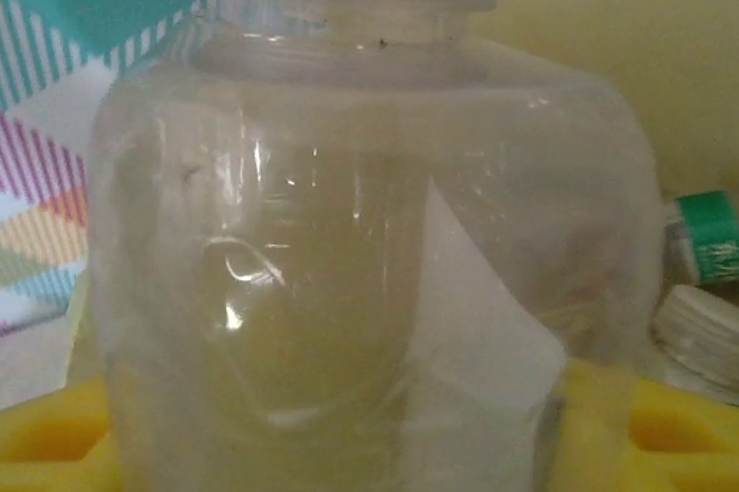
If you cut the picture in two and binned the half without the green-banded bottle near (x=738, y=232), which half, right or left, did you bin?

left

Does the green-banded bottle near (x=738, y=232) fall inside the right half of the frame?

yes

